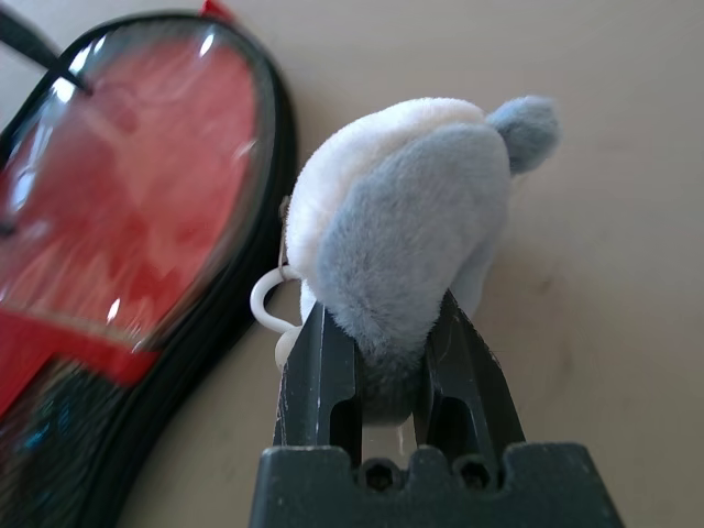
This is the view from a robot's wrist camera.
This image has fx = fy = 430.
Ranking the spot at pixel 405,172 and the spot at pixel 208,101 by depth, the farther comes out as the spot at pixel 208,101.
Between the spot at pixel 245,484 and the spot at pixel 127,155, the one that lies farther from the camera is the spot at pixel 127,155.
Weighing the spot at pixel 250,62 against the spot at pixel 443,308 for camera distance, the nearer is the spot at pixel 443,308.
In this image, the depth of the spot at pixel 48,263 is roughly 7.8 inches.
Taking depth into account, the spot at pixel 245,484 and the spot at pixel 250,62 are 7.2 inches apart.
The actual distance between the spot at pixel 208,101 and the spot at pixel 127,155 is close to 1.9 inches.
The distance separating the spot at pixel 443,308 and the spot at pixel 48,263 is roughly 7.4 inches.
